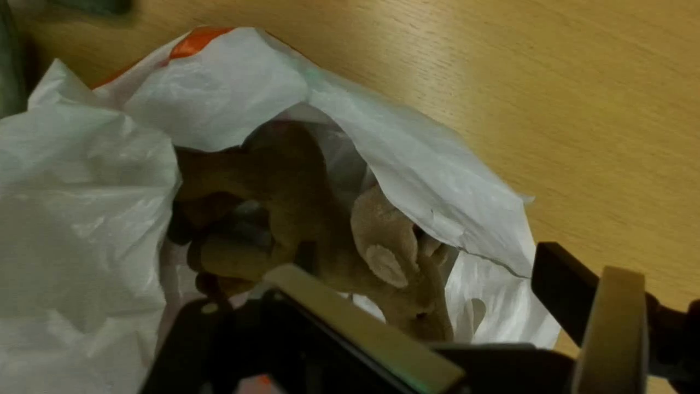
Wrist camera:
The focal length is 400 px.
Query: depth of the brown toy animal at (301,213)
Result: 257 mm
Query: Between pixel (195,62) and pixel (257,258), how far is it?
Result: 125 mm
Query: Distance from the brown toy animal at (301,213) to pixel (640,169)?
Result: 271 mm
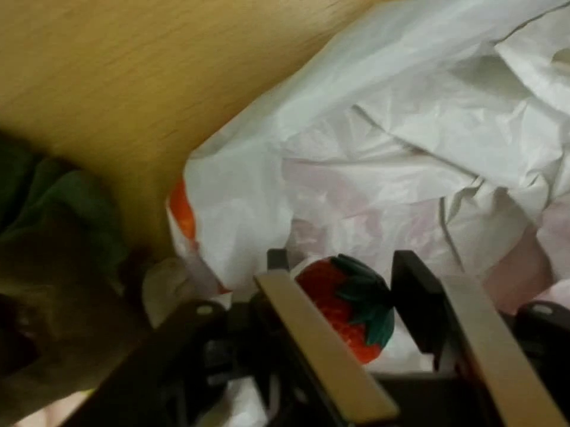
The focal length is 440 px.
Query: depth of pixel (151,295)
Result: 271 mm
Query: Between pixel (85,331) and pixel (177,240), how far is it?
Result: 81 mm
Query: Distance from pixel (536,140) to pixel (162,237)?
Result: 258 mm
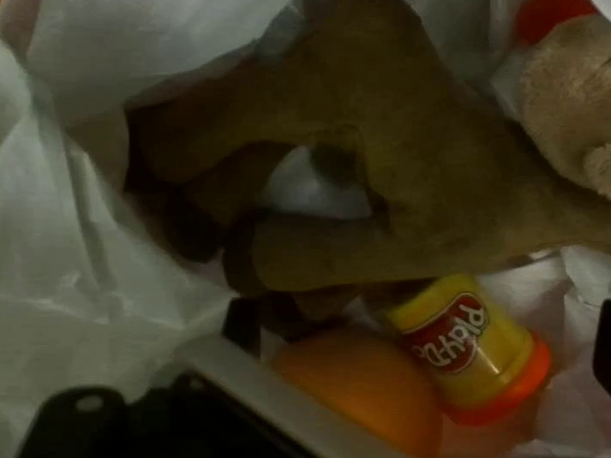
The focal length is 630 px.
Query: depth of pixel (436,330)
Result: 245 mm
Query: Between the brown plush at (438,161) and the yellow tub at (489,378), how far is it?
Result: 97 mm
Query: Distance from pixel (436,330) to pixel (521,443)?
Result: 61 mm
